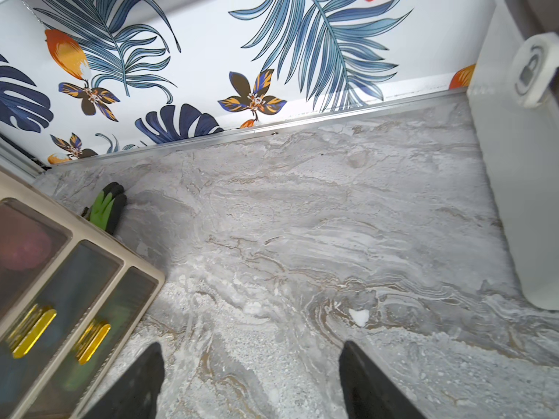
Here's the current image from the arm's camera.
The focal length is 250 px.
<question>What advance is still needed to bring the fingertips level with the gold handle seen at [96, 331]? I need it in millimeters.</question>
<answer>The gold handle seen at [96, 331] is 151 mm ahead.</answer>
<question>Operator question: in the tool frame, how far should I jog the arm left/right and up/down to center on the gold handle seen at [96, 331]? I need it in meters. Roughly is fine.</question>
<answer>The in-plane displacement from the gripper axis to the gold handle seen at [96, 331] amounts to 0.20 m left and 0.17 m down.</answer>
